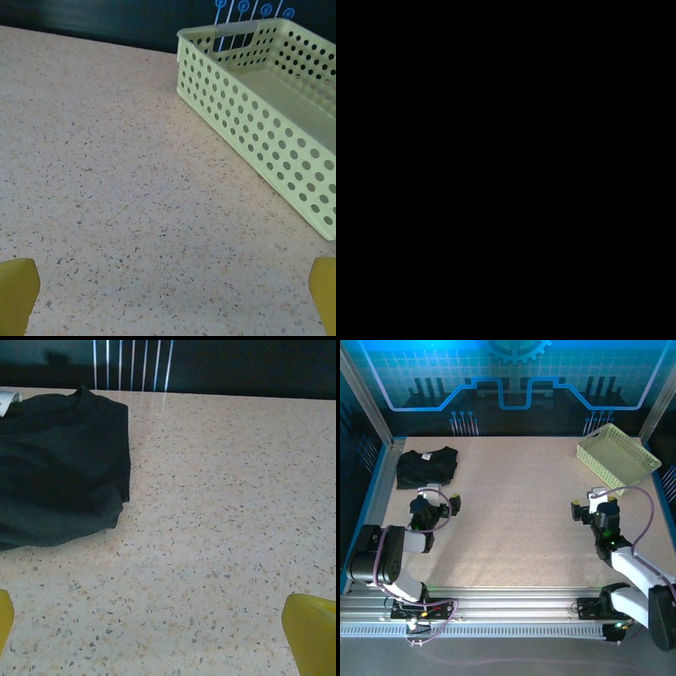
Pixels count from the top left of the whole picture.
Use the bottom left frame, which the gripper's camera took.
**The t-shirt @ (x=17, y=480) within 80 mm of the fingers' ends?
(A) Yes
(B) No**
B

